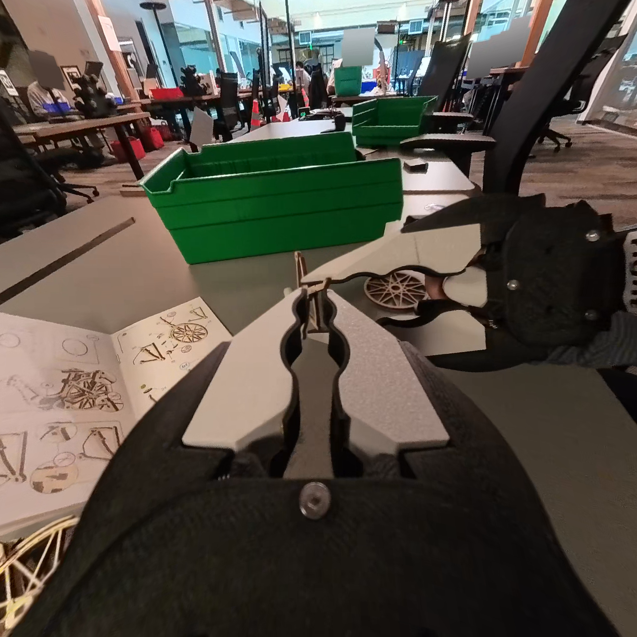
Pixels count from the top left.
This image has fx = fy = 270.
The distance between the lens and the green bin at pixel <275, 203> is 12.1 in.
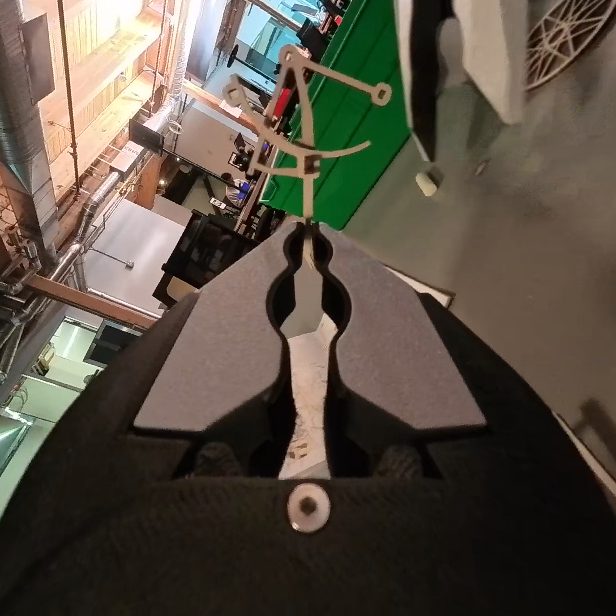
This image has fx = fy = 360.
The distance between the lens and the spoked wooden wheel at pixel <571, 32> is 7.0 in.
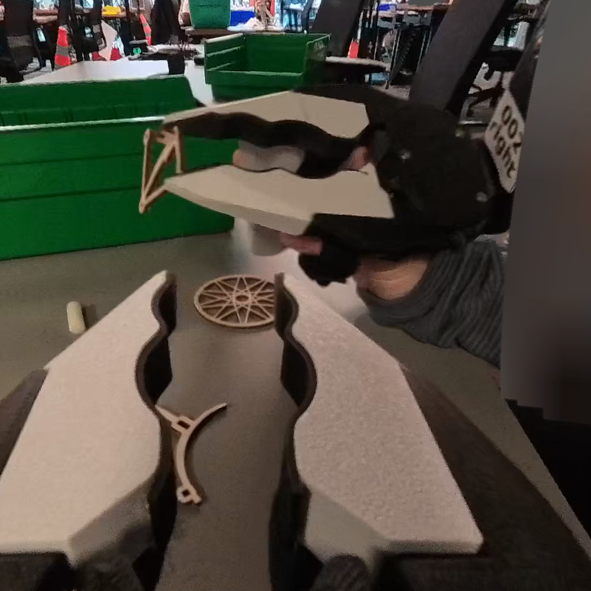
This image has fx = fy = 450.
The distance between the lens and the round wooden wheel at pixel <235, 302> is 12.2 in.
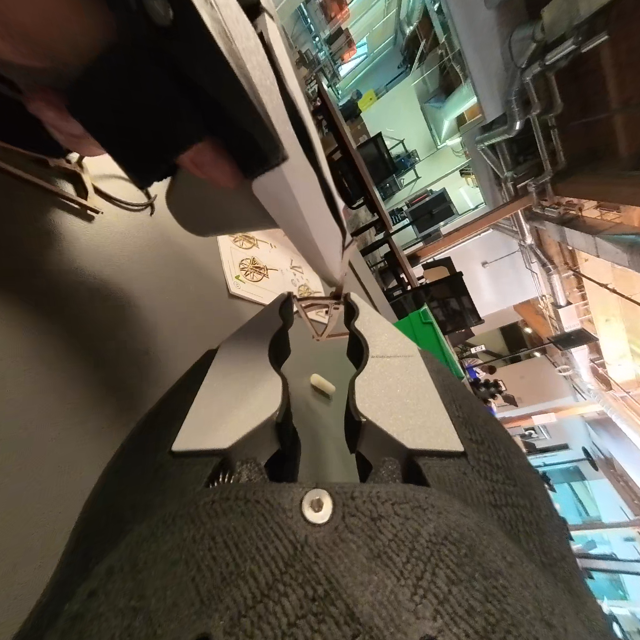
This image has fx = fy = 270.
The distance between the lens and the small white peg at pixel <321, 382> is 9.1 in.
